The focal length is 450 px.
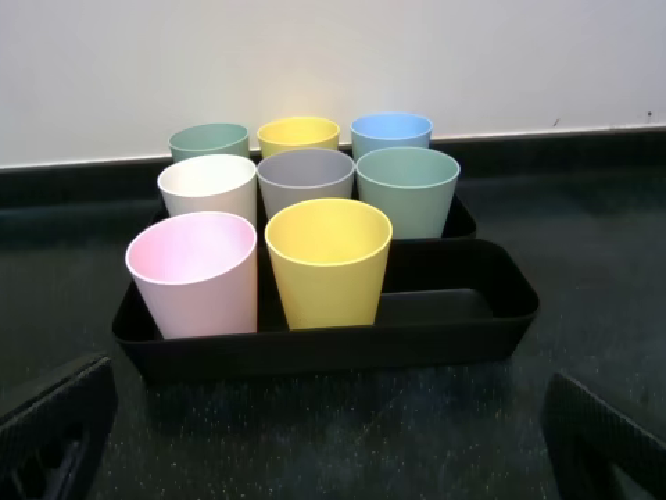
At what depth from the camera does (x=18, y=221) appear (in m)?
0.495

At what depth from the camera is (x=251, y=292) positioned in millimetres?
284

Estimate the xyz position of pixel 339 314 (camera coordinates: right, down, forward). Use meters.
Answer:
(0.003, 0.040, 0.278)

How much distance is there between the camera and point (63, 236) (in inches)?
18.15

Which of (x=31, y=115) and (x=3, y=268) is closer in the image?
(x=3, y=268)

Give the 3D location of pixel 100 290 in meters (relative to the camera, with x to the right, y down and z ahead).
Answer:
(-0.203, 0.036, 0.380)

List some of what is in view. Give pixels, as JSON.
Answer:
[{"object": "pink cup", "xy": [193, 271]}, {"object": "yellow cup", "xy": [329, 257]}, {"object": "tray", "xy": [482, 314]}]

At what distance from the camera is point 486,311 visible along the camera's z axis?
34.9 centimetres

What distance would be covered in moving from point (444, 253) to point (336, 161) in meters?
0.125

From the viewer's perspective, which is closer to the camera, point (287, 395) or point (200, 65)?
point (287, 395)

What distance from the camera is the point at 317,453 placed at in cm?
24.9

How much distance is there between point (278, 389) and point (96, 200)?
1.257 ft

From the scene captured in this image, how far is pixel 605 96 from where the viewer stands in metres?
0.517

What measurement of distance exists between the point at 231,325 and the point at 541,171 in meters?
0.440

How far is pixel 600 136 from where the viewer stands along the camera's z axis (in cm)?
53.9

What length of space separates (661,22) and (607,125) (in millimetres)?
108

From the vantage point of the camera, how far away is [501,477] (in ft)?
0.782

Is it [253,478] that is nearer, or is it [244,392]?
[253,478]
